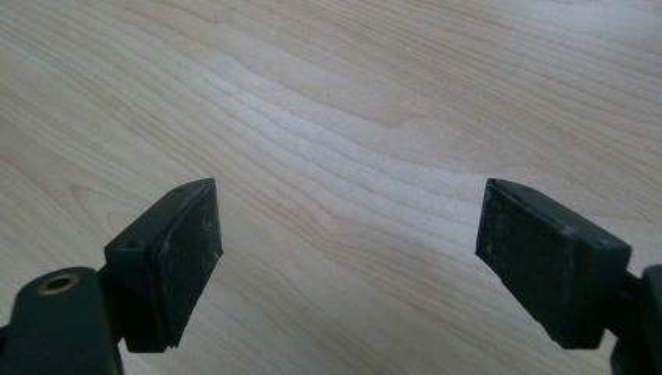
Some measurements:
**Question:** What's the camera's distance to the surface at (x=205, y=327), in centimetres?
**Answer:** 16.3 cm

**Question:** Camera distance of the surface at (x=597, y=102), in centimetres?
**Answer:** 15.5 cm

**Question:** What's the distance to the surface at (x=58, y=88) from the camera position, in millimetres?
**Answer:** 213 mm

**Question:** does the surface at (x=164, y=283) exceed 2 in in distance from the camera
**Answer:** yes

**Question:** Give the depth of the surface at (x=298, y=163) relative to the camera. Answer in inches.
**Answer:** 6.8 in

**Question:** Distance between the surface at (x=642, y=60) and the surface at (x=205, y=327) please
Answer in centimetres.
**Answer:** 24.1 cm

